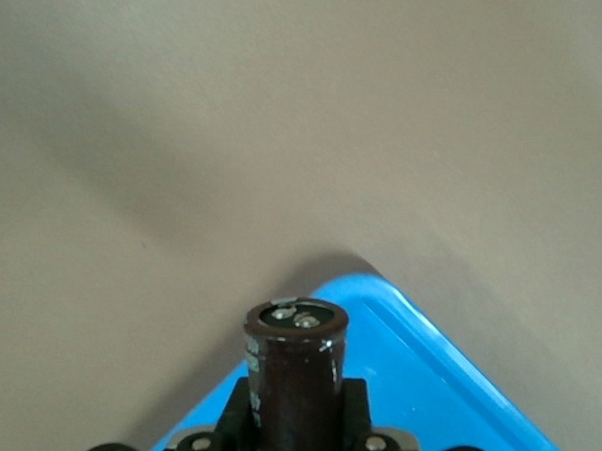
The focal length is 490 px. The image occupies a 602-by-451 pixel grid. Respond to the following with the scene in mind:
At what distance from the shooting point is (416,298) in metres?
0.329

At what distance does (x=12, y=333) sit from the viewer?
32.4cm

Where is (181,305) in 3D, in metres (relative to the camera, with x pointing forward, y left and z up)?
(0.325, 0.077, -0.053)

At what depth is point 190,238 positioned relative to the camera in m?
0.318

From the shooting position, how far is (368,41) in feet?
0.986

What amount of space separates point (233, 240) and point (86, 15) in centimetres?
15.6

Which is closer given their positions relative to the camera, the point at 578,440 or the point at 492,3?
the point at 492,3

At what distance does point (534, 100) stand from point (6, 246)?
34.6 cm

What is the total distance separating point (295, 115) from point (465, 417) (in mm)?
242

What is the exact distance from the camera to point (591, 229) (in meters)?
0.325

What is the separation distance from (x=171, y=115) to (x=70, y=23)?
7.6 centimetres

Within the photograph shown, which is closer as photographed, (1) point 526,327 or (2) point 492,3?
(2) point 492,3

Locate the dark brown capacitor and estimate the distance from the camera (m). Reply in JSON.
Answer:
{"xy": [295, 373], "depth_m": 0.129}

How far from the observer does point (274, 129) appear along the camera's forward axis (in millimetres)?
308

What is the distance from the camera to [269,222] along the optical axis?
0.318 meters

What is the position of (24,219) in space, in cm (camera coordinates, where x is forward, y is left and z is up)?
(31.3, 17.0, 0.3)

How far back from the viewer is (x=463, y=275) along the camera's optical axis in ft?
1.074
